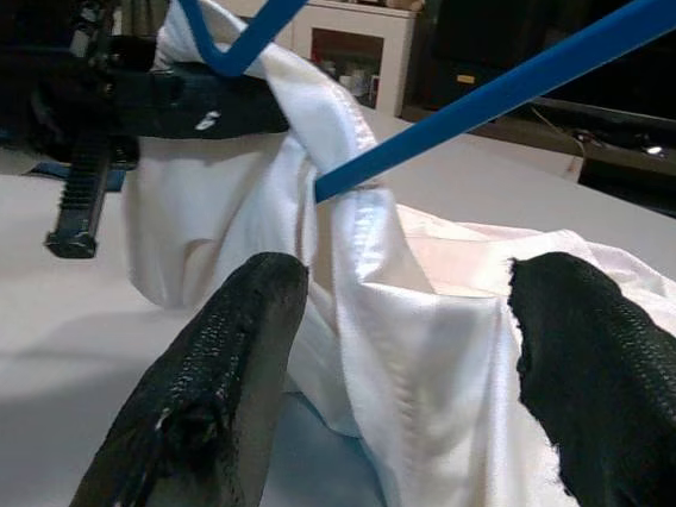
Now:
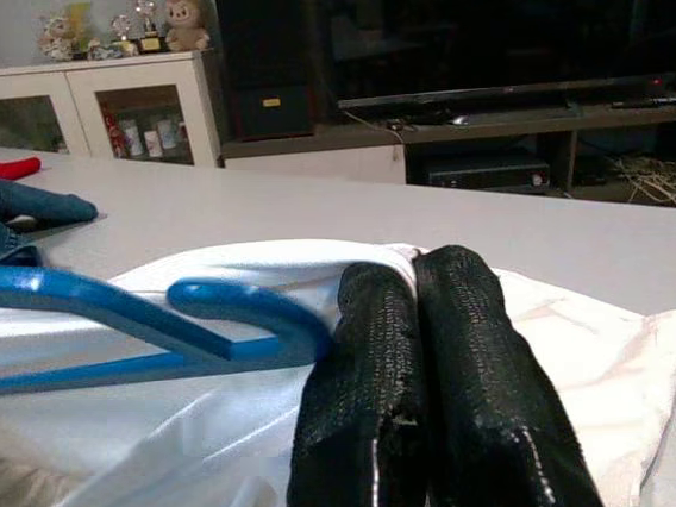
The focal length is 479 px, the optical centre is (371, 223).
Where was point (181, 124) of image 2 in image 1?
[374, 77]
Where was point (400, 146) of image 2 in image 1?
[580, 159]
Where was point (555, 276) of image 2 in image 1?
out of view
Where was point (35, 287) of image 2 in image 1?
moved
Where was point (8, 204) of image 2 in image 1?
hidden
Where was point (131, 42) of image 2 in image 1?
out of view
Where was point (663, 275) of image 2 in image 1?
out of view
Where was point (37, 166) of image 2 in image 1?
hidden
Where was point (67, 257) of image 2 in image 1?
hidden
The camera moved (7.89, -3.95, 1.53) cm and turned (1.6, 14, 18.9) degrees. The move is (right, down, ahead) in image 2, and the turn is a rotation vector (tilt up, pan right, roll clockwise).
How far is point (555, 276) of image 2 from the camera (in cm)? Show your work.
In image 1: out of view, so can't triangulate
Depth ≈ 43.5 cm
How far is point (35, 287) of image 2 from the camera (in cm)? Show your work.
In image 1: it moved, so can't triangulate
Depth ≈ 6.3 cm
